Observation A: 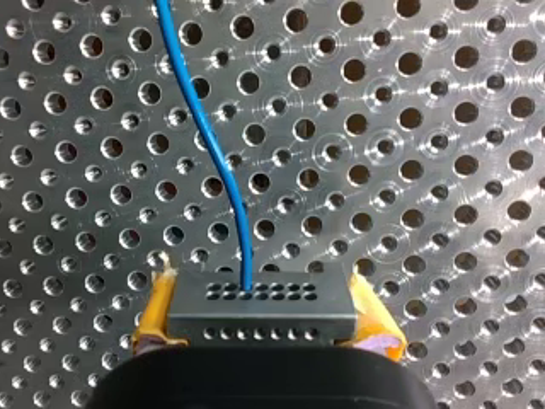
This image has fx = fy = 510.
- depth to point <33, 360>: 9.7 in
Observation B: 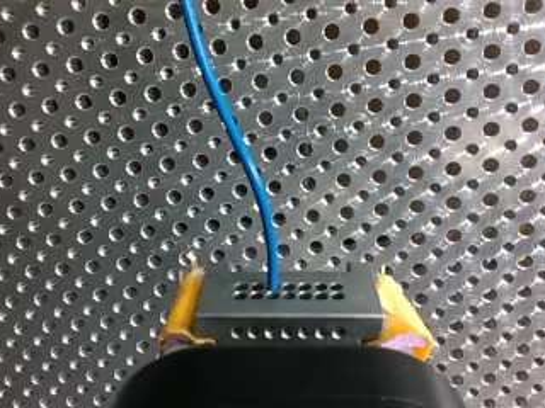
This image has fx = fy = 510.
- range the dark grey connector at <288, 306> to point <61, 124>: 9.1 in
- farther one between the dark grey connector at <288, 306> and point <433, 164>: Point <433, 164>
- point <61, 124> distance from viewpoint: 11.7 in
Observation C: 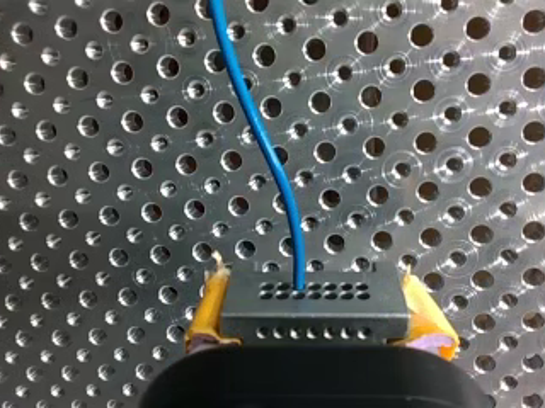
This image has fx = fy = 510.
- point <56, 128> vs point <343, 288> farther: Point <56, 128>
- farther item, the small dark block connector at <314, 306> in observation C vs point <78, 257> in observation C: Point <78, 257> in observation C
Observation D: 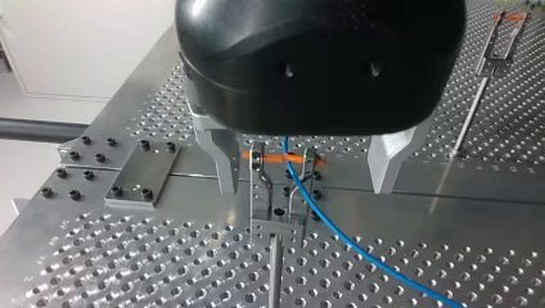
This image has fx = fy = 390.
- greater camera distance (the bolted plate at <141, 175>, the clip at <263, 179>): The bolted plate
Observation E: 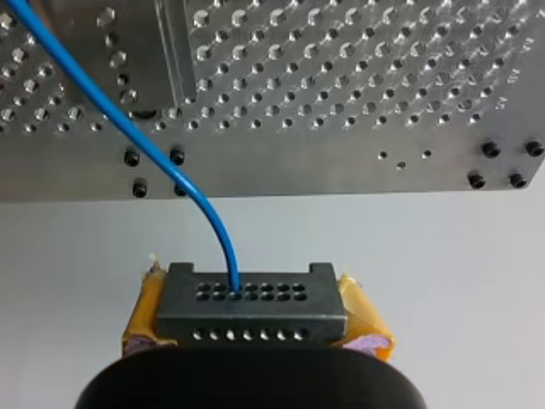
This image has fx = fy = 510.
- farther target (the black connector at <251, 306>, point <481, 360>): Point <481, 360>
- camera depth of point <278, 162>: 14.0 in
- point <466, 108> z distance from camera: 13.2 in
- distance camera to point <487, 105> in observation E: 13.2 in
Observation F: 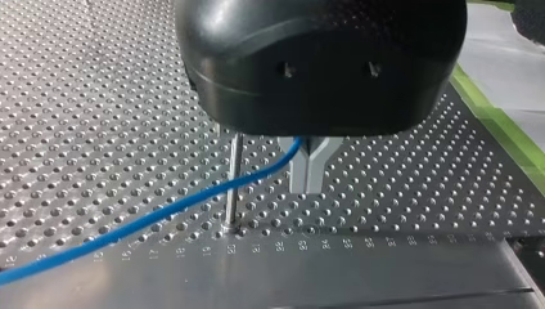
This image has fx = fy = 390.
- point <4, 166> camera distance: 13.7 in
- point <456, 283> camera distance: 12.6 in
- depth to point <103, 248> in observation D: 13.7 in
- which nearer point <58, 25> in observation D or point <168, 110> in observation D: Point <168, 110> in observation D
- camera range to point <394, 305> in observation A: 8.7 in
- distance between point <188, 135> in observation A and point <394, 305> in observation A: 4.5 in
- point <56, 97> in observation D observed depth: 71.9 in
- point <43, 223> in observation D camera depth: 14.4 in
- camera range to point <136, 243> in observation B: 12.5 in
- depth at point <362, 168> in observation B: 11.4 in
